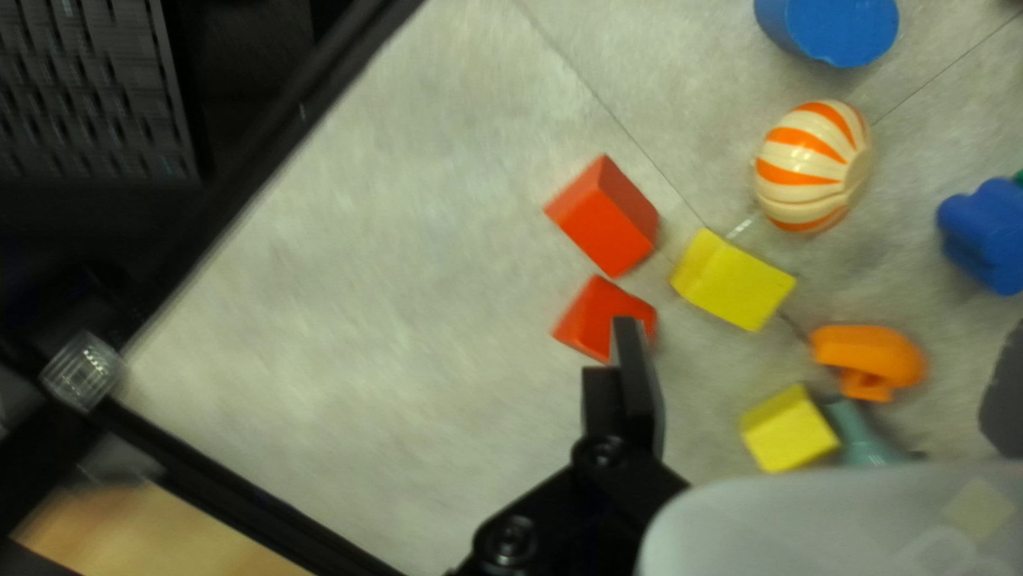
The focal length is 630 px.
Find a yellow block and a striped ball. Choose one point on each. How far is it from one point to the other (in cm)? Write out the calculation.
Yellow block: pixel (731, 281), depth ~ 28.9 cm
Striped ball: pixel (813, 166), depth ~ 25.0 cm
Difference across the image ~ 4.8 cm
Depth difference = 28.9 - 25.0 = 3.9 cm
Straight-line distance = sqrt(difference across the image**2 + depth difference**2) = sqrt(4.8**2 + 3.9**2) = 6.2 cm
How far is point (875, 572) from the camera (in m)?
0.068
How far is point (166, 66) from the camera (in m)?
0.423
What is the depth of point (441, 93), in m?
0.279
